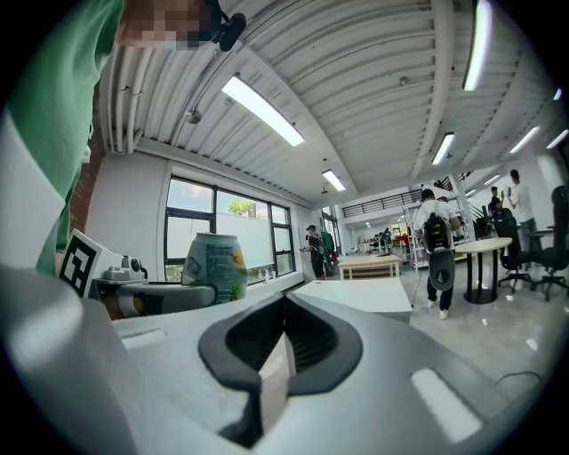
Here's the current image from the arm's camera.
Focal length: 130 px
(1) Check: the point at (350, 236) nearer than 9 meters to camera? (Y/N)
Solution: Y
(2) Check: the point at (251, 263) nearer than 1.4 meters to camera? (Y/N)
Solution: N
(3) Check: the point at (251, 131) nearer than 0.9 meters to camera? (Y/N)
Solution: N
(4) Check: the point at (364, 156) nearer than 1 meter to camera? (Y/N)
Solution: N
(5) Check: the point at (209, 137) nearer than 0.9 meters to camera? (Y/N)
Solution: N
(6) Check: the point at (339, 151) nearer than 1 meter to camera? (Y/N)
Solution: N
